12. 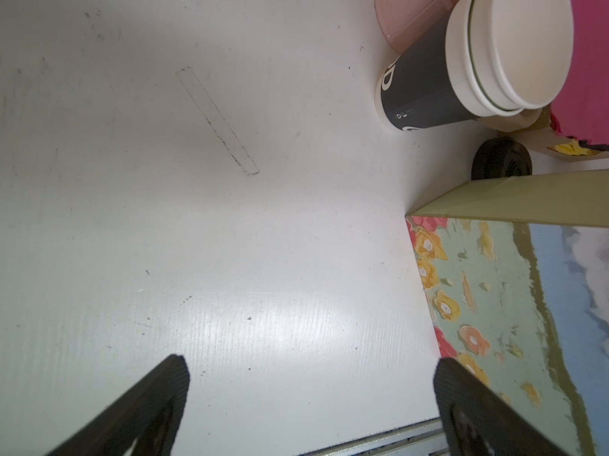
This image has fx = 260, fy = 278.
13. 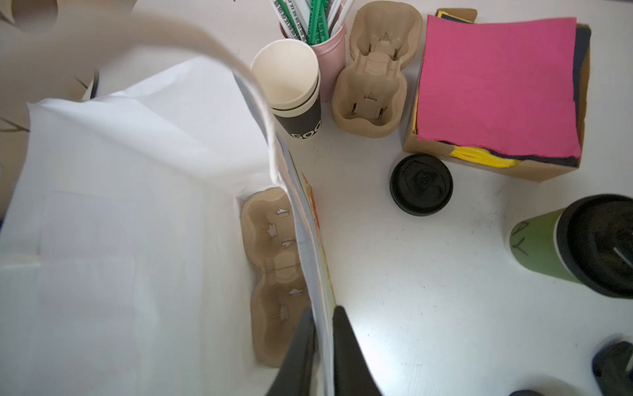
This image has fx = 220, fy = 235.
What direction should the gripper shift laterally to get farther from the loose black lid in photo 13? Left
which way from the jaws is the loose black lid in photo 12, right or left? Right
